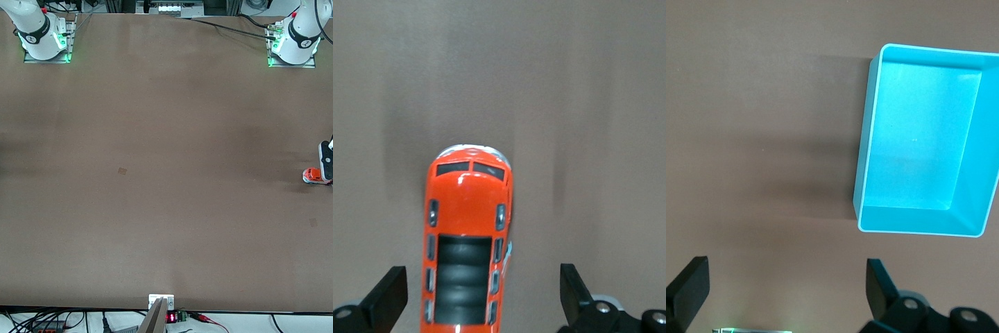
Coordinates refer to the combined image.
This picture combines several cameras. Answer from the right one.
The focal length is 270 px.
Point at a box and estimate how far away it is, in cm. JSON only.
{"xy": [994, 138], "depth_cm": 48.1}
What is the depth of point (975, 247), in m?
0.619
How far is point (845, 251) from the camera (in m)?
0.613
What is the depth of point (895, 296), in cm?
11.5
